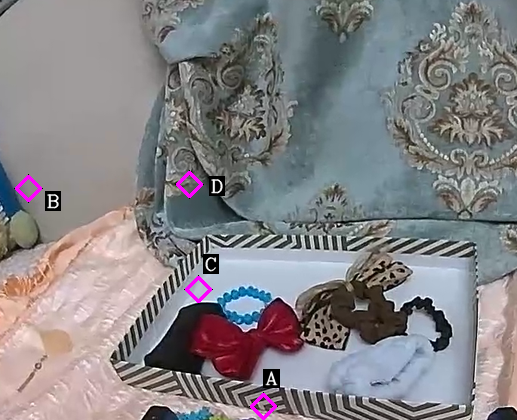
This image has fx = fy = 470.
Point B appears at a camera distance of 89.5 cm.
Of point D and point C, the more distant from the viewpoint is point D.
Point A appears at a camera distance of 36.6 cm.
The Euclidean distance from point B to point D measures 45.8 cm.
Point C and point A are 21.6 cm apart.
